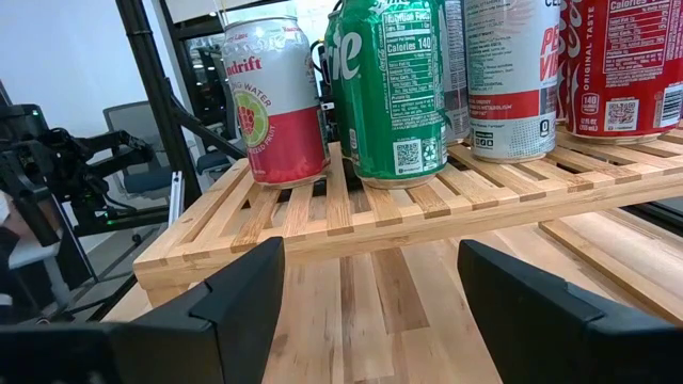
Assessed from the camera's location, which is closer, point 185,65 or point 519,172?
point 519,172

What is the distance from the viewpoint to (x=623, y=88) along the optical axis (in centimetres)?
22.1

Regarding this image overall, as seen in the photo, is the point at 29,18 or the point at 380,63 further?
the point at 29,18

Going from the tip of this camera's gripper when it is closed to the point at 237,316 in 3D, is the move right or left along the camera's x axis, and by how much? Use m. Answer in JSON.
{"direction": "left", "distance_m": 0.032}

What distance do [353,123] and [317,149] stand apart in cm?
5.4

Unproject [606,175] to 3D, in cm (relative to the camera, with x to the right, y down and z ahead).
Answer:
(14.8, -0.9, 19.6)

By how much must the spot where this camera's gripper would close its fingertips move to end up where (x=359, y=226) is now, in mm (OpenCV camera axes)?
(-4, 1, 83)

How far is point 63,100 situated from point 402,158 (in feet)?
12.187

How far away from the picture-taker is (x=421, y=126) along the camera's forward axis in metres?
0.213

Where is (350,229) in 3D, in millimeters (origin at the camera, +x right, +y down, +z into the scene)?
(1, 21, 192)

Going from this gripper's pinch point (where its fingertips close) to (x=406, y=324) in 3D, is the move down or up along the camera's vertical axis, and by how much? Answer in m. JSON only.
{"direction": "down", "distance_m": 0.117}

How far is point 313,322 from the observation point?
37.7 centimetres

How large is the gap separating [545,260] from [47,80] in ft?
12.370

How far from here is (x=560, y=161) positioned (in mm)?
234

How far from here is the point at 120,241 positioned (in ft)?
10.619

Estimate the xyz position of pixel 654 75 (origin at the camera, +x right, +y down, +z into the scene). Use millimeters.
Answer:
(191, -73, 213)

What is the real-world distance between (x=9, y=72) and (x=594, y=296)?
12.617 ft

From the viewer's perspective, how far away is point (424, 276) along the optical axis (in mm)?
420

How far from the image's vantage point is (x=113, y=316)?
1.479 feet

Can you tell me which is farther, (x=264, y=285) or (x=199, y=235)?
(x=199, y=235)

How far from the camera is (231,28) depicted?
0.786 ft

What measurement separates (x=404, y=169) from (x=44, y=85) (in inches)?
146.84

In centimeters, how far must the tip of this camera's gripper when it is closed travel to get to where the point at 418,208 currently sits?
9.4

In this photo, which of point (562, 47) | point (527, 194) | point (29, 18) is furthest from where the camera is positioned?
point (29, 18)

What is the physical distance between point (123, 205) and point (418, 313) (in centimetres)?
80.5

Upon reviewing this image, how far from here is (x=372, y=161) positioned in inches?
8.85

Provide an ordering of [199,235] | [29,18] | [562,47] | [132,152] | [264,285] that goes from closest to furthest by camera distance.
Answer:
[264,285], [199,235], [562,47], [132,152], [29,18]
